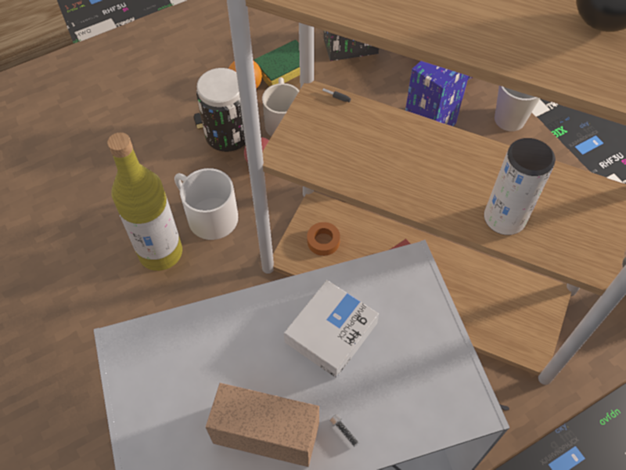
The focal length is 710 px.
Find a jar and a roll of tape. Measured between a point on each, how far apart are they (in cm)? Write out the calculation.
Jar: at (221, 110), depth ≈ 122.3 cm
Roll of tape: at (325, 230), depth ≈ 121.0 cm
Difference across the image ≈ 27.6 cm
Depth difference = 122.3 - 121.0 = 1.3 cm
Straight-line distance = √(difference across the image² + depth difference²) = √(27.6² + 1.3²) = 27.6 cm
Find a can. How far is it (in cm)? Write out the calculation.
Position in the image: (519, 185)
Edges: (497, 176), (538, 196)
Apparent size = √((538 - 497)² + (196 - 176)²) = 46 px
Real size ≈ 5.1 cm
Depth = focal length × real size / apparent size = 710 × 5.1 / 46 = 78.7 cm
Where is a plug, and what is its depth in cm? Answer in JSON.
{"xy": [338, 95], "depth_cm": 99.7}
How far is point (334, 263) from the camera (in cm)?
118.9
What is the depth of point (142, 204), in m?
1.036
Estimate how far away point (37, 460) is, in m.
1.037
